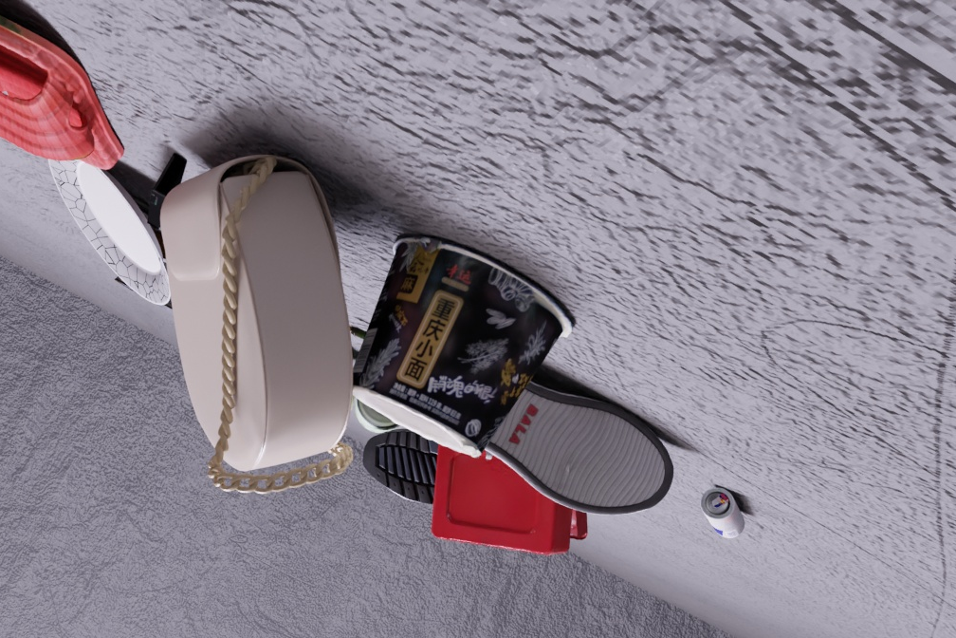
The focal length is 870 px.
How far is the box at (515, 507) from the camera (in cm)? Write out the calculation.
Opposite edges: (434, 491), (585, 515)
Actual size ≈ 17.3 cm
Size in pixels = √((585 − 434)² + (515 − 491)²) = 153 px
Distance from the camera = focal length × actual size ÷ size in pixels = 870 × 17.3 ÷ 153 = 98.4 cm
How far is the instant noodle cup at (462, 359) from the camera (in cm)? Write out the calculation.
Opposite edges: (393, 245), (571, 331)
Actual size ≈ 13.7 cm
Size in pixels = √((571 − 393)² + (331 − 245)²) = 198 px
Distance from the camera = focal length × actual size ÷ size in pixels = 870 × 13.7 ÷ 198 = 60.2 cm
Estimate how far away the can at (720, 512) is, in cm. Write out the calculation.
Opposite edges: (710, 488), (735, 537)
Actual size ≈ 5.7 cm
Size in pixels = √((735 − 710)² + (537 − 488)²) = 55 px
Distance from the camera = focal length × actual size ÷ size in pixels = 870 × 5.7 ÷ 55 = 90.2 cm
